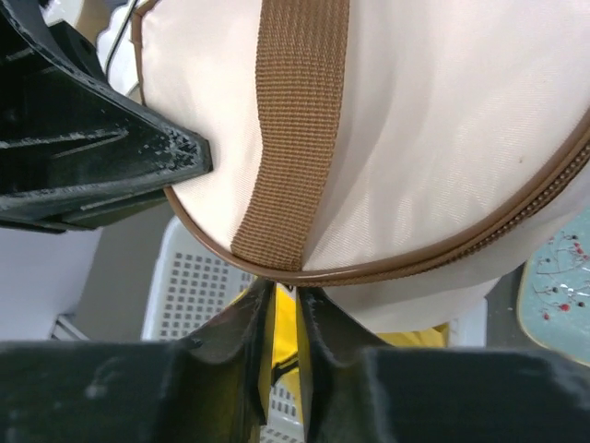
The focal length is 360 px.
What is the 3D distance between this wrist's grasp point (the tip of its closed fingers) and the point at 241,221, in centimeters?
3.9

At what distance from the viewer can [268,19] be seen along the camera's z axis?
0.108 metres

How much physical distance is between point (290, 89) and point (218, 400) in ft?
0.284

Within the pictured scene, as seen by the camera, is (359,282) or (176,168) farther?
(176,168)

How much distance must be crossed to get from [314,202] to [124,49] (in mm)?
375

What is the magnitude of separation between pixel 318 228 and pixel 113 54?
0.393 metres

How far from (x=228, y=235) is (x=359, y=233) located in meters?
0.045

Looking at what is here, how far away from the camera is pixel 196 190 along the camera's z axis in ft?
0.434

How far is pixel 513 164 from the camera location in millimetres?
89

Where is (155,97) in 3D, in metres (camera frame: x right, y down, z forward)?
(-0.054, -0.049, 0.140)

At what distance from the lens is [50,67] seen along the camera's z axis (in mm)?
139

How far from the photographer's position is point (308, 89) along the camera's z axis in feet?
0.343

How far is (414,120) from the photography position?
0.103 meters

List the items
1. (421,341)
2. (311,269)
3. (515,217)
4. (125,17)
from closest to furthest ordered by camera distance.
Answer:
(515,217) < (311,269) < (421,341) < (125,17)

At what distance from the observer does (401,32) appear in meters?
0.102

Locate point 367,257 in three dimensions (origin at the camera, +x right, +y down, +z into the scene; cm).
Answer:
(2.1, 0.9, 10.2)

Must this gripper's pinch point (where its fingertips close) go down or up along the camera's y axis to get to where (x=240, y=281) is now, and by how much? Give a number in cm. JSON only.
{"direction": "down", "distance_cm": 5.6}

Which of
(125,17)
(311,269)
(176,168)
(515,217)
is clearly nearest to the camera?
(515,217)

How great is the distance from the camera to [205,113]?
132 mm

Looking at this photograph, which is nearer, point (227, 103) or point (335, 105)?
point (335, 105)

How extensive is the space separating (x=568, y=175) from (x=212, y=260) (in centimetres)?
42.6

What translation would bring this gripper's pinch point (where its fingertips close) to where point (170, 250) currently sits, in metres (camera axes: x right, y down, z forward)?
(-0.147, 0.011, 0.286)

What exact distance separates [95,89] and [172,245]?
319 mm

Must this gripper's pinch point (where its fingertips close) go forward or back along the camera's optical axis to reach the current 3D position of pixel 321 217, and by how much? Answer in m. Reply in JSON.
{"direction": "back", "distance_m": 0.042}

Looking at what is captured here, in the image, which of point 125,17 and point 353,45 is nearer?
point 353,45

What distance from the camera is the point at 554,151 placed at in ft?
0.278

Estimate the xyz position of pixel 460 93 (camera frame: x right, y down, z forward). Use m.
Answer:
(0.045, -0.036, 0.097)
